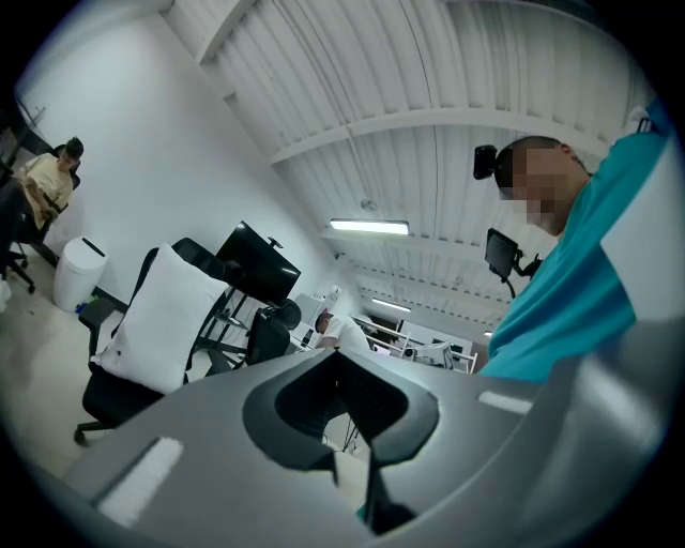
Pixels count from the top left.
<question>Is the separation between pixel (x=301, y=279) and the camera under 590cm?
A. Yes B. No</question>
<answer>A</answer>
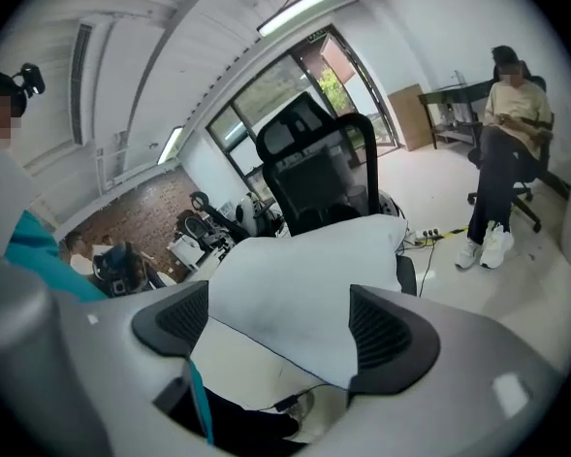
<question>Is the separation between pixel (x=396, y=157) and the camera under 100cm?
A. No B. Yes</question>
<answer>A</answer>
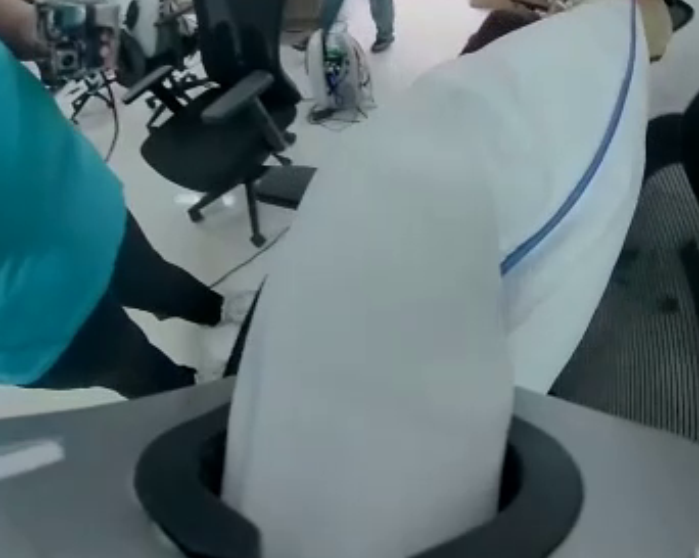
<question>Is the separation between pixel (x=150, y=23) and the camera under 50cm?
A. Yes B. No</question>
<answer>B</answer>
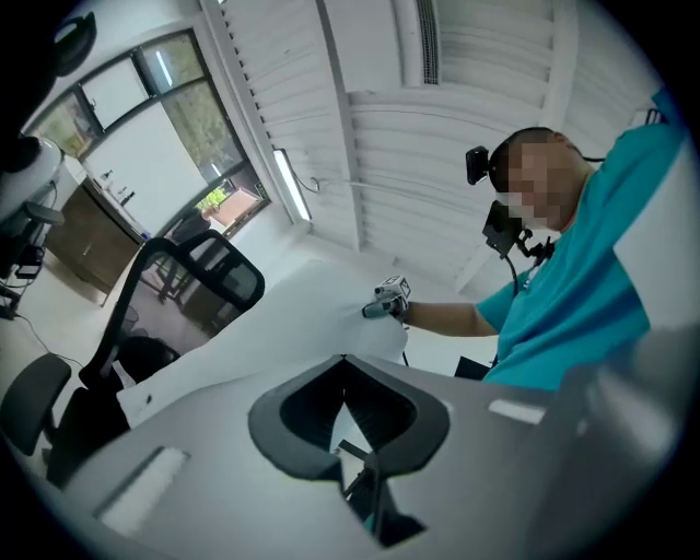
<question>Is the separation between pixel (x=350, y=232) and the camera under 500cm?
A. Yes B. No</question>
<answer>A</answer>
